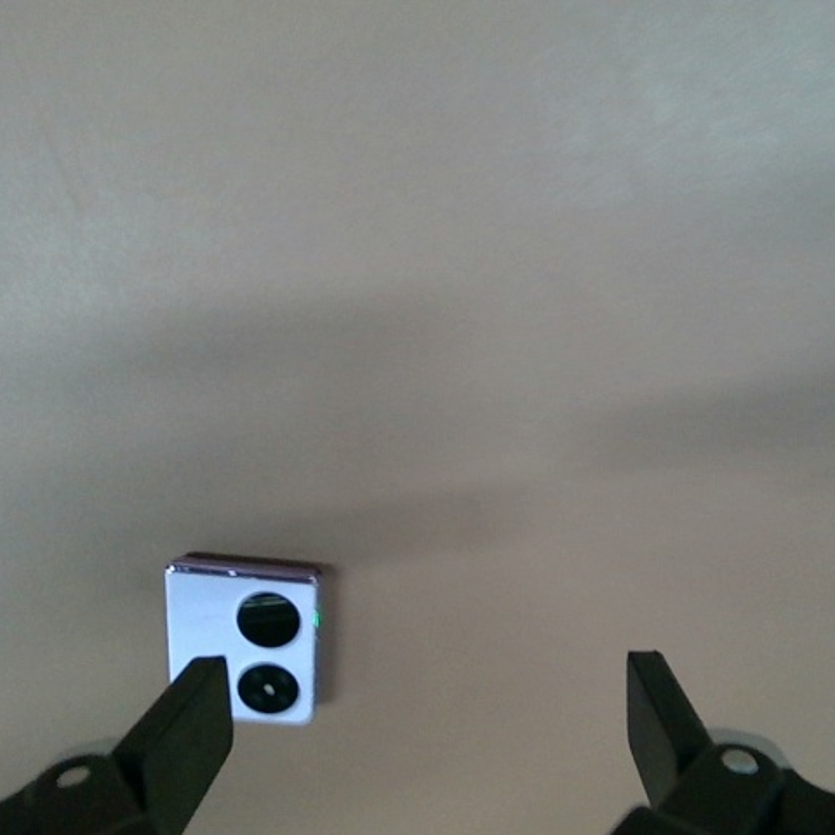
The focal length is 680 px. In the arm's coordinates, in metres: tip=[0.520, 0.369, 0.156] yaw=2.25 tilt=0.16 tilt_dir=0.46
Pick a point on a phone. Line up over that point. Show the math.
Phone: pixel (246, 639)
Where the gripper would land: (459, 455)
Offset right in the image ≈ -0.102 m
Offset up in the image ≈ -0.087 m
Image right, in the arm's axes = (cos(yaw), sin(yaw)) = (cos(2.25), sin(2.25)) = (-0.628, 0.778)
Image up, in the arm's axes = (-sin(yaw), cos(yaw)) = (-0.778, -0.628)
Move = offset right * image right + offset up * image up = -0.102 * (-0.628, 0.778) + (-0.087) * (-0.778, -0.628) = (0.132, -0.025) m
Goal = tip + move = (0.520, 0.369) + (0.132, -0.025) = (0.652, 0.344) m
Length of the move = sqrt(0.132^2 + (-0.025)^2) = 0.134 m
Lined up already (within 0.02 m)? 0.134 >= 0.02, so no
